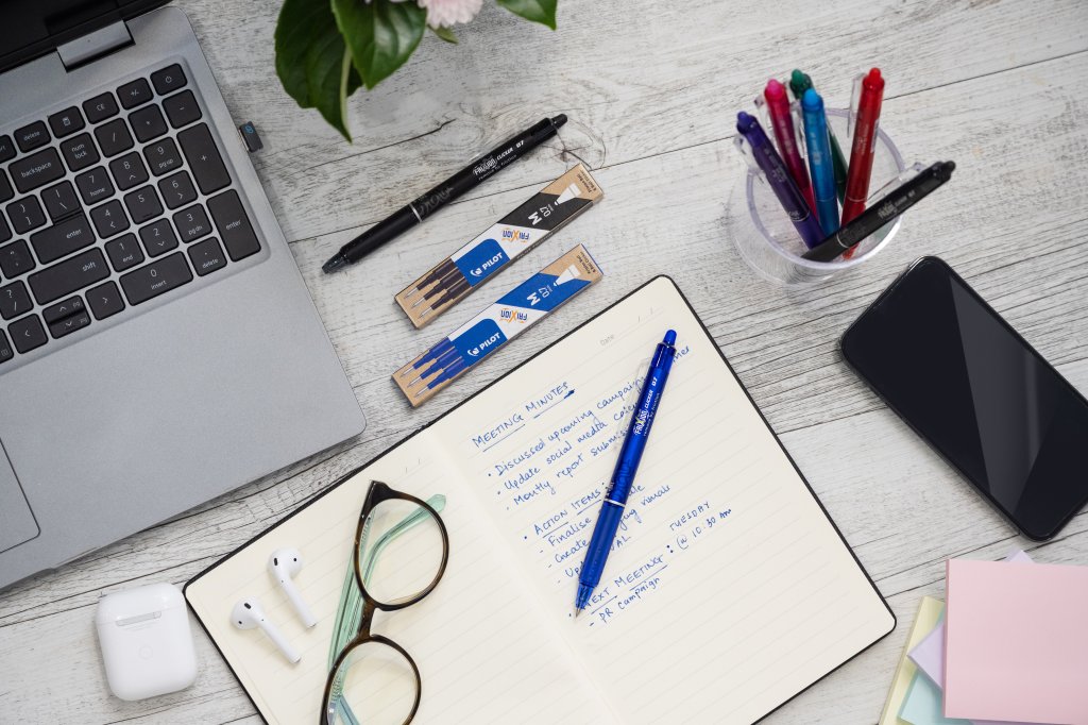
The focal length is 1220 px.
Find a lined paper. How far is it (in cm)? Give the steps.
Location: (525, 535)
Edge pixels: (187, 594), (829, 524)
Apparent size = sqrt((829 - 187)**2 + (594 - 524)**2) = 646 px
Real size ~ 30.8 cm
Depth = focal length * real size / apparent size = 1220 * 30.8 / 646 = 58.2 cm
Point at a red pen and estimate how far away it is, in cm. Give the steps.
Location: (863, 148)
Edge pixels: (846, 257), (876, 68)
Apparent size = sqrt((876 - 846)**2 + (257 - 68)**2) = 191 px
Real size ~ 8.0 cm
Depth = focal length * real size / apparent size = 1220 * 8.0 / 191 = 51.1 cm
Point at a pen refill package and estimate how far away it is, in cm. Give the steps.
Location: (497, 325)
Edge pixels: (402, 391), (591, 258)
Apparent size = sqrt((591 - 402)**2 + (391 - 258)**2) = 231 px
Real size ~ 11.3 cm
Depth = focal length * real size / apparent size = 1220 * 11.3 / 231 = 59.7 cm
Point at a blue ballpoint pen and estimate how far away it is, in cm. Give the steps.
Location: (625, 471)
Edge pixels: (577, 616), (673, 330)
Apparent size = sqrt((673 - 577)**2 + (616 - 330)**2) = 302 px
Real size ~ 14.3 cm
Depth = focal length * real size / apparent size = 1220 * 14.3 / 302 = 57.8 cm
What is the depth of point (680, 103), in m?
0.611
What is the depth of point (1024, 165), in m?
0.610
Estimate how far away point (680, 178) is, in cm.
60.9
